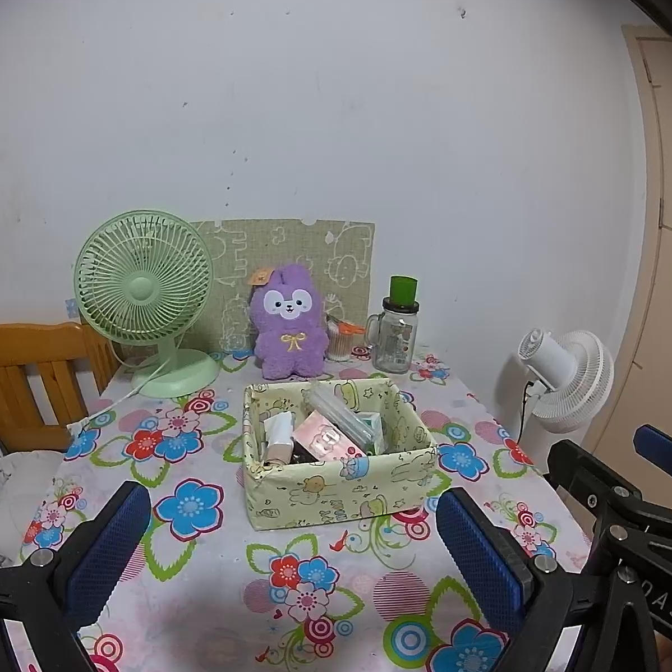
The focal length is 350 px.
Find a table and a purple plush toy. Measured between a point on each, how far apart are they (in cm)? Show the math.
Table: pixel (209, 639), depth ~ 24.0 cm
Purple plush toy: pixel (288, 325), depth ~ 61.9 cm
Difference in the image plane ~ 34.2 cm
Depth difference = 61.9 - 24.0 = 37.9 cm
Distance = sqrt(difference in the image plane**2 + depth difference**2) = sqrt(34.2**2 + 37.9**2) = 51.0 cm
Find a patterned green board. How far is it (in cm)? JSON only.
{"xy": [288, 258], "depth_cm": 67.0}
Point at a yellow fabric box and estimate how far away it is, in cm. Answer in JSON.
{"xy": [332, 493], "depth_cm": 32.3}
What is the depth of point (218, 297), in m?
0.69
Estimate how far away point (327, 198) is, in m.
0.61
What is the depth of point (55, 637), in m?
0.04
